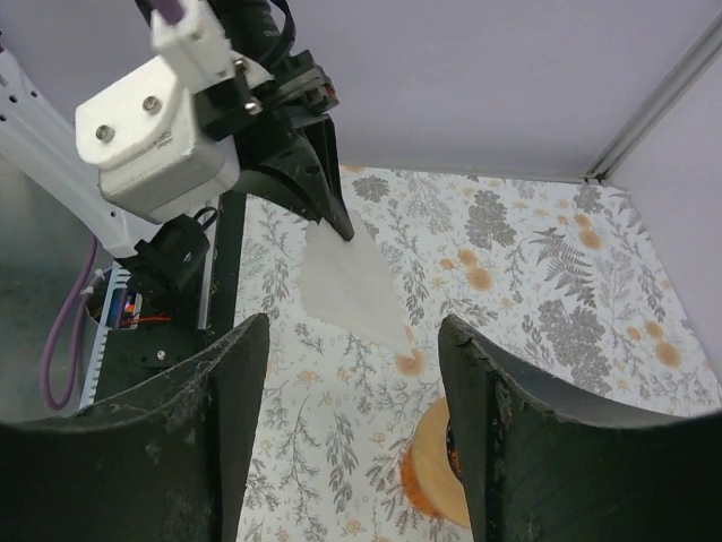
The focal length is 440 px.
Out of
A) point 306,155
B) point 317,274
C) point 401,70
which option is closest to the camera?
point 306,155

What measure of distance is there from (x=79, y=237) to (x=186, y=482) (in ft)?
2.10

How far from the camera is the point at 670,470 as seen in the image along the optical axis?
4.4 cm

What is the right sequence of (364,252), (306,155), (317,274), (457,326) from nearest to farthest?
(457,326)
(306,155)
(317,274)
(364,252)

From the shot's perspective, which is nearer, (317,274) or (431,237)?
(317,274)

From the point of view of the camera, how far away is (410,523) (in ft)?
1.61

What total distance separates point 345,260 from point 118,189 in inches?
6.36

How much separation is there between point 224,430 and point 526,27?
713 mm

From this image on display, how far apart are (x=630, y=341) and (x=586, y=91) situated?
41.2 cm

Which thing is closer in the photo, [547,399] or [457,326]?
[547,399]

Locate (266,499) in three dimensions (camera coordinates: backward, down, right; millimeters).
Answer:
(-479, 250, -103)

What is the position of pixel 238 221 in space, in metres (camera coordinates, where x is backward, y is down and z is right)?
(-0.666, -0.075, -0.185)

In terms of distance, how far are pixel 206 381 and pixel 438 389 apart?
0.52 metres

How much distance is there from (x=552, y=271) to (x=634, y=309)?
0.459 feet

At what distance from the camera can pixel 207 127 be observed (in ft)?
0.45

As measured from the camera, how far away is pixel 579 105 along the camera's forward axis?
759 mm

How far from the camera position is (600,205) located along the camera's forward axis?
0.81 meters

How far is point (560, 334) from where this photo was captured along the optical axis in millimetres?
652

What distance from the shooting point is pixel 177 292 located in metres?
0.48

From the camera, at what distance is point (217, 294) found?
60.0 cm

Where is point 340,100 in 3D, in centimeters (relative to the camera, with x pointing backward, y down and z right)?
(-71.2, -27.5, -3.4)

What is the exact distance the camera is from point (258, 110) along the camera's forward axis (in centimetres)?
14.6

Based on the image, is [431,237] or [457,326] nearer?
[457,326]
